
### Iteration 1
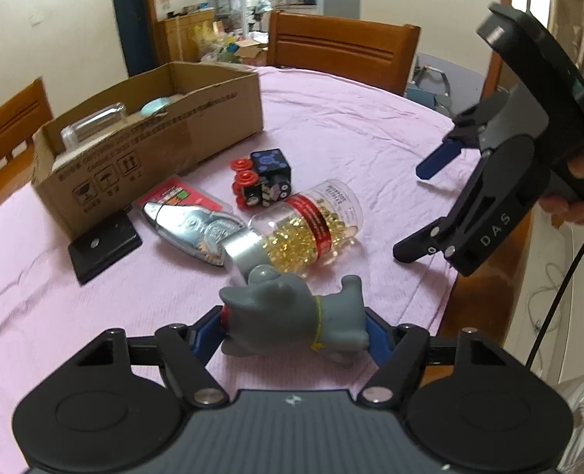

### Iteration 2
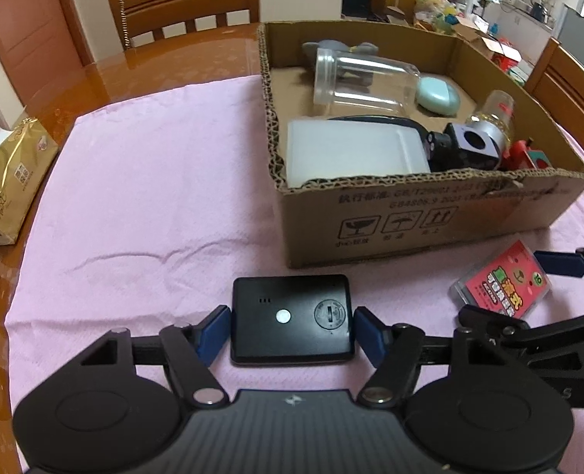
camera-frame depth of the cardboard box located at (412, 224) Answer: approximately 14.7 cm
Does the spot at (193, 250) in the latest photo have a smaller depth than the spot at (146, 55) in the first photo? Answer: yes
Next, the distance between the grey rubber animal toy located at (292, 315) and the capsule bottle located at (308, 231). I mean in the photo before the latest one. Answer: approximately 6.3 cm
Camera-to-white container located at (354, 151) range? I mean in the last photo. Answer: approximately 15.4 cm
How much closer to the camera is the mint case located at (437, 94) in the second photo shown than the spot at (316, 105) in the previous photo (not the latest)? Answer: 15.2 cm
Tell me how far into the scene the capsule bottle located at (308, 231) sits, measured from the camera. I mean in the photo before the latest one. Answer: approximately 17.3 cm
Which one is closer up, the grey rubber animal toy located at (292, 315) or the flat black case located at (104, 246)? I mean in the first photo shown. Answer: the grey rubber animal toy
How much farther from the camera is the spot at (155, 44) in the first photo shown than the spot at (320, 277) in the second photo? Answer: 279.5 cm
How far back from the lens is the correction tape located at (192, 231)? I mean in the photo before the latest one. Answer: approximately 19.8 cm
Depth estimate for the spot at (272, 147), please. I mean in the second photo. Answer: approximately 12.4 cm
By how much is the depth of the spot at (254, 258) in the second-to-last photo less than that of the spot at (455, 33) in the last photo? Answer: 198.8 cm
